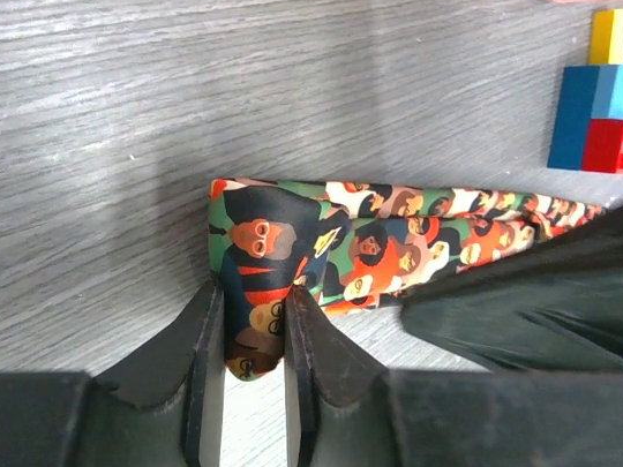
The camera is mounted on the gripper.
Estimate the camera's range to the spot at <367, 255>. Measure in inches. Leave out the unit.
7.9
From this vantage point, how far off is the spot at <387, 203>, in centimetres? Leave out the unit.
21.0
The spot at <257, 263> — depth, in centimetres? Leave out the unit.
12.5
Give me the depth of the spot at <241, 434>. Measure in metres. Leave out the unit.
0.192
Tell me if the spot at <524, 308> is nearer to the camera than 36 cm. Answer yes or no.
Yes
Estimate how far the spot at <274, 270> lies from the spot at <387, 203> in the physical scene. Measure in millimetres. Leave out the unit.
95
